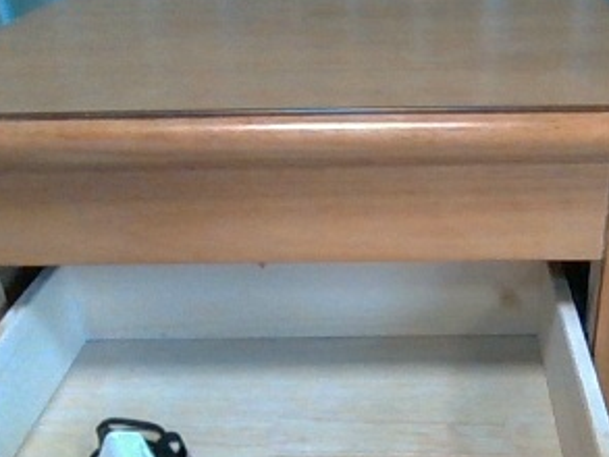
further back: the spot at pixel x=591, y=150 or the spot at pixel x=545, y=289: the spot at pixel x=545, y=289
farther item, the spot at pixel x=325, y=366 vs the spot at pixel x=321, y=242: the spot at pixel x=325, y=366
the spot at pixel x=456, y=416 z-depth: 50.6 cm
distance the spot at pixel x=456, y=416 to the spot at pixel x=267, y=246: 16.0 cm
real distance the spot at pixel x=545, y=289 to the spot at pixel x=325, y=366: 15.8 cm
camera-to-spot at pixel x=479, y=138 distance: 42.5 cm
